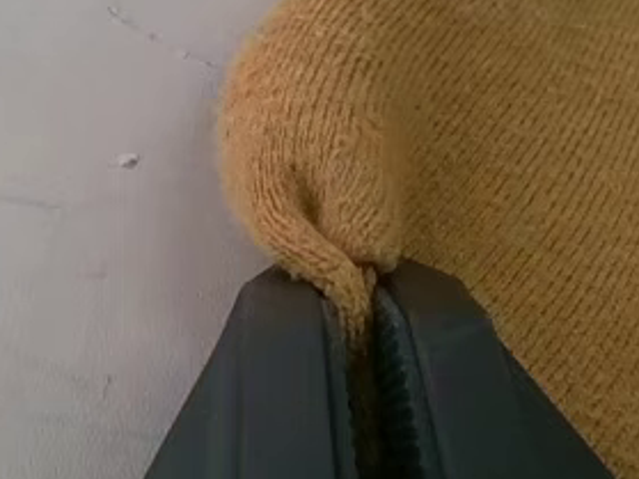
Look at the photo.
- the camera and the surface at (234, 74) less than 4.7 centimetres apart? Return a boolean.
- false
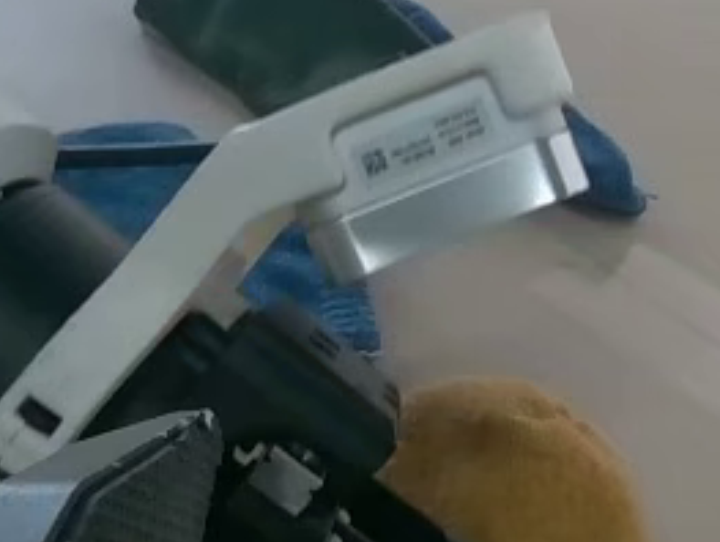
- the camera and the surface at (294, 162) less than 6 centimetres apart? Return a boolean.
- false
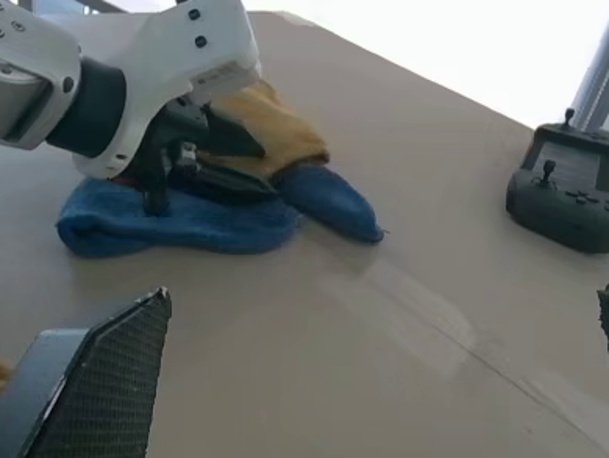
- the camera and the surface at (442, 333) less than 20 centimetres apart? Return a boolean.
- false
